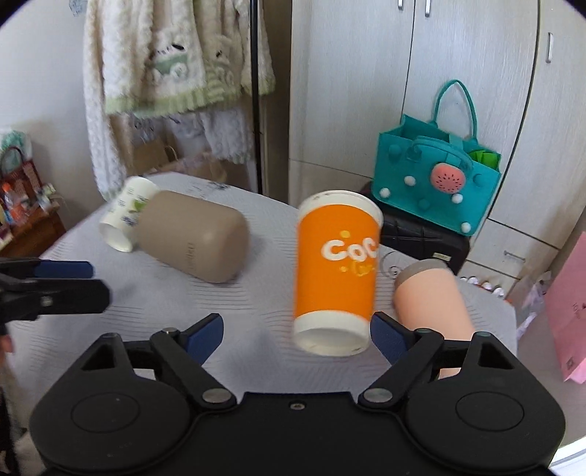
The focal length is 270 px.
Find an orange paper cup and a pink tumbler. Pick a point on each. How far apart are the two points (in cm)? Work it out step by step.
Orange paper cup: pixel (335, 271), depth ≈ 20.4 cm
Pink tumbler: pixel (429, 304), depth ≈ 19.9 cm
Gap across the image ≈ 8.2 cm
Depth gap = 20.4 − 19.9 = 0.5 cm
Total distance = √(gap across the image² + depth gap²) = √(8.2² + 0.5²) = 8.2 cm
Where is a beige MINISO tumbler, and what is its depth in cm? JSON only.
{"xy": [194, 242], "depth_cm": 22.7}
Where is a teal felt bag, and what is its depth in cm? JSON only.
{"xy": [436, 179], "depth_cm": 51.4}
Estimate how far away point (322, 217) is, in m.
0.24
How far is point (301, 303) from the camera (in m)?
0.20
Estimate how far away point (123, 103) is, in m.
0.46
